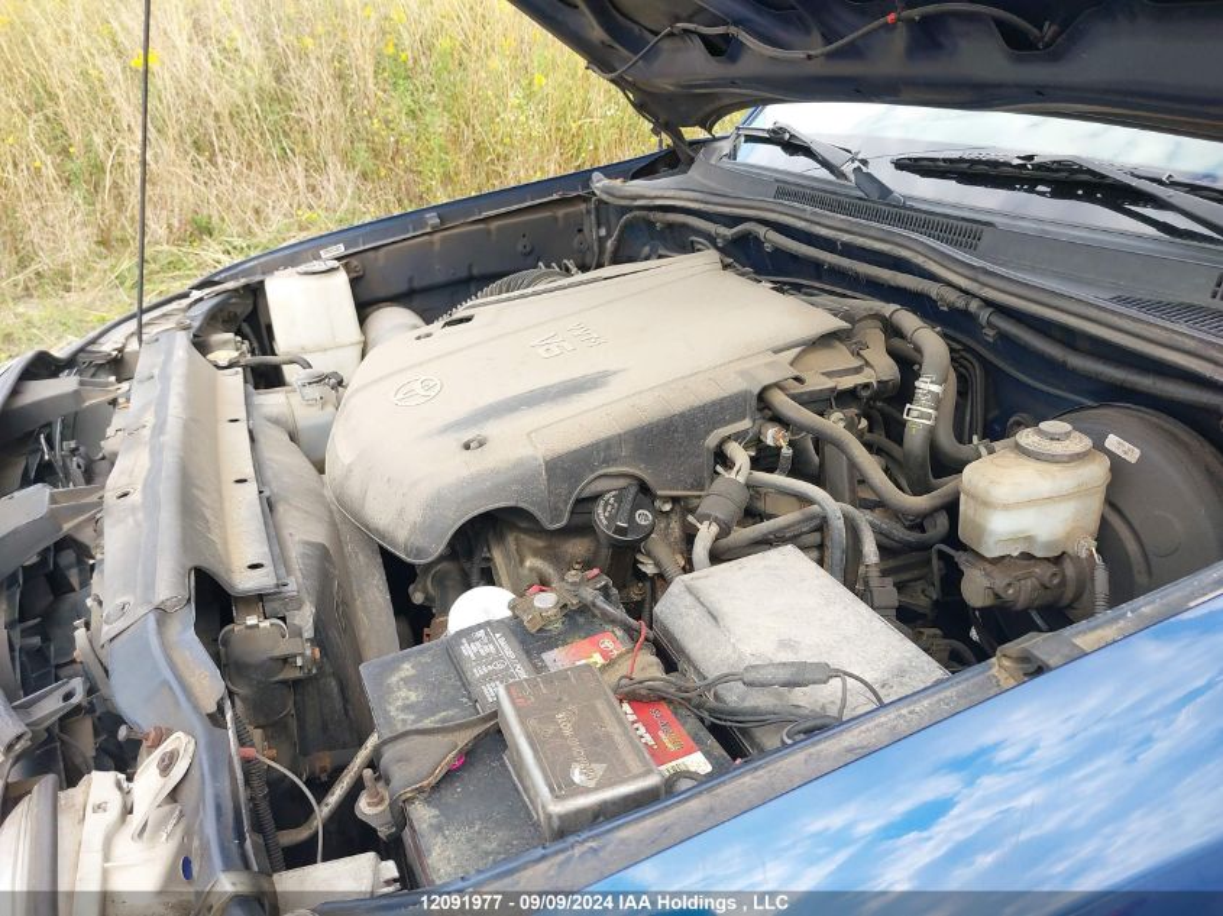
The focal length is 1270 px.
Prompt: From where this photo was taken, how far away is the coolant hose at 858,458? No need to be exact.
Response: 1.3 metres

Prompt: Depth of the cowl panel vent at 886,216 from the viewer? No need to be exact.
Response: 1.6 metres

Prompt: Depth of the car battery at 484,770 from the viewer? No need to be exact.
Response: 1.0 metres

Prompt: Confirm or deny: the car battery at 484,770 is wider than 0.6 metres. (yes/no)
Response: no

